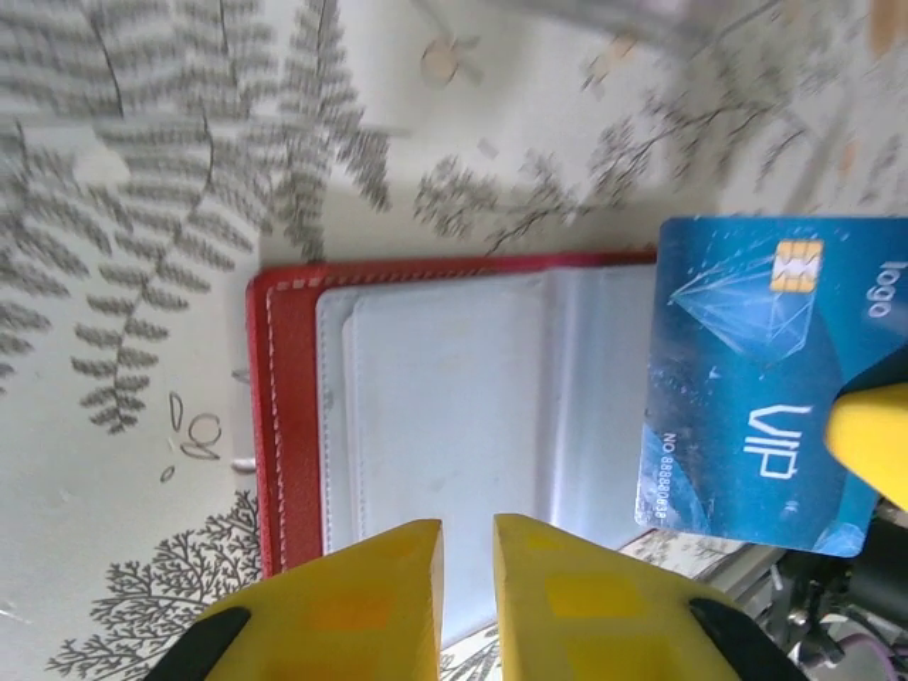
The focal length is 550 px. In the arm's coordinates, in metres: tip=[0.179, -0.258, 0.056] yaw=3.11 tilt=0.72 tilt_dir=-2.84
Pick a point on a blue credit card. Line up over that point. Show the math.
Blue credit card: at (781, 312)
Going straight down, the gripper lands at: (370, 476)
Error right in the picture ≈ 0.075 m
Error up in the picture ≈ 0.032 m
Picture right, in the arm's axes = (cos(yaw), sin(yaw)) = (cos(3.11), sin(3.11)) = (-1.000, 0.032)
Picture up, in the arm's axes = (-sin(yaw), cos(yaw)) = (-0.032, -1.000)
Move = error right × picture right + error up × picture up = 0.075 × (-1.000, 0.032) + 0.032 × (-0.032, -1.000) = (-0.076, -0.030) m
Target = tip + move = (0.179, -0.258) + (-0.076, -0.030) = (0.103, -0.288) m
Distance to move = √((-0.076)² + (-0.030)²) = 0.082 m
Lined up before moving (within 0.02 m)? 0.082 ≥ 0.02, so no
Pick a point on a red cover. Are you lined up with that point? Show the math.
Red cover: at (281, 297)
Going straight down, the gripper lands at: (370, 476)
Error right in the picture ≈ -0.015 m
Error up in the picture ≈ 0.041 m
Picture right, in the arm's axes = (cos(yaw), sin(yaw)) = (cos(3.11), sin(3.11)) = (-1.000, 0.032)
Picture up, in the arm's axes = (-sin(yaw), cos(yaw)) = (-0.032, -1.000)
Move = error right × picture right + error up × picture up = -0.015 × (-1.000, 0.032) + 0.041 × (-0.032, -1.000) = (0.014, -0.041) m
Target = tip + move = (0.179, -0.258) + (0.014, -0.041) = (0.193, -0.299) m
Distance to move = √(0.014² + (-0.041)²) = 0.043 m
Lined up (within 0.02 m)? 0.043 ≥ 0.02, so no
